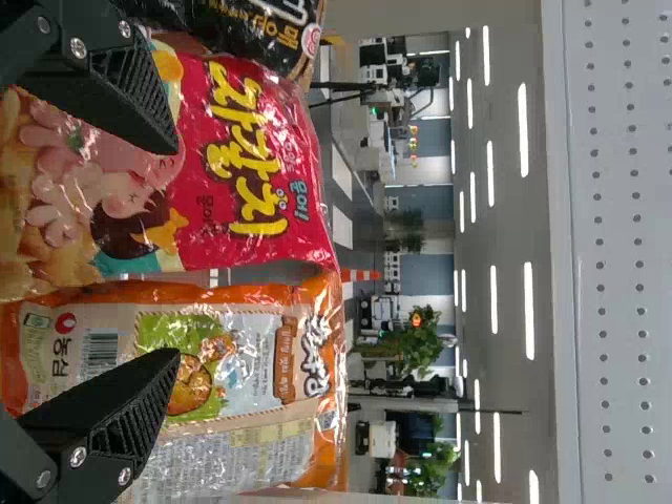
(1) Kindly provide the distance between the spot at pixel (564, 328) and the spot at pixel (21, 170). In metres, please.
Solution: approx 0.340 metres
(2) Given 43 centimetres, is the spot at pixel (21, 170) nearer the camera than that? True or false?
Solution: True
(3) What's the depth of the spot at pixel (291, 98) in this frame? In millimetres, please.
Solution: I'd estimate 321 millimetres.
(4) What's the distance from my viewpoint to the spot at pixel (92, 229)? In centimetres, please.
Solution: I'd say 22.2 centimetres.
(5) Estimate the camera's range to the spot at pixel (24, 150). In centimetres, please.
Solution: The camera is 20.6 centimetres from the spot at pixel (24, 150).
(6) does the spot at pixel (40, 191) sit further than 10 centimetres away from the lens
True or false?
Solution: True
